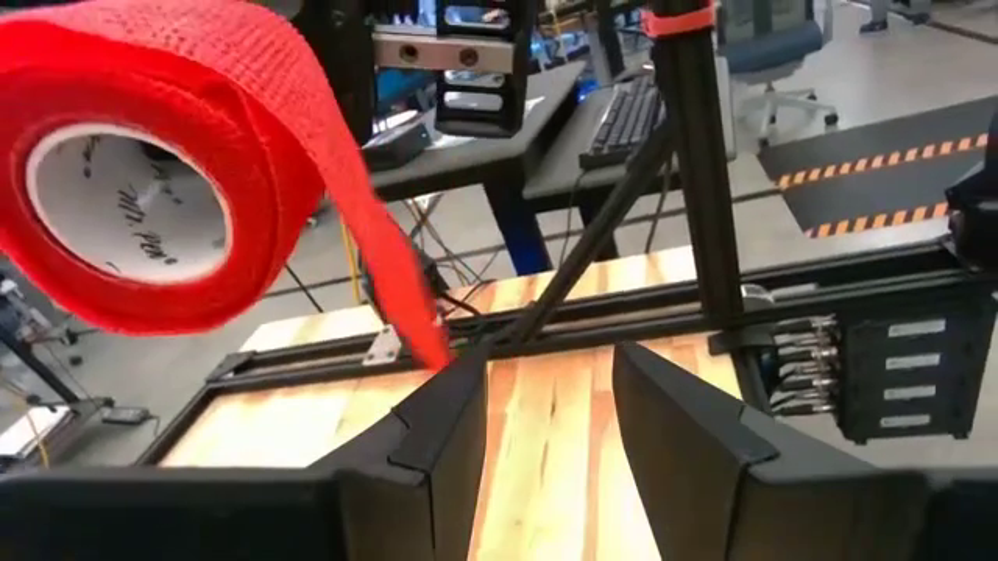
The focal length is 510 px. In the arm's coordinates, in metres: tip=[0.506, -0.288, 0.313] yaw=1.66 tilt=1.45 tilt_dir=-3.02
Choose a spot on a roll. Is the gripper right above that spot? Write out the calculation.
Roll: pixel (158, 173)
Spot straight below the gripper: below the image
Error right in the image ≈ -0.060 m
Error up in the image ≈ 0.003 m
Image right, in the arm's axes = (cos(yaw), sin(yaw)) = (cos(1.66), sin(1.66)) = (-0.089, 0.996)
Image up, in the arm's axes = (-sin(yaw), cos(yaw)) = (-0.996, -0.089)
Move = error right · image right + error up · image up = -0.060 · (-0.089, 0.996) + 0.003 · (-0.996, -0.089) = (0.002, -0.060) m
New position = tip + move = (0.506, -0.288) + (0.002, -0.060) = (0.508, -0.348) m
Distance to move = √(0.002² + (-0.060)²) = 0.060 m
Lined up (within 0.02 m)? 0.060 ≥ 0.02, so no
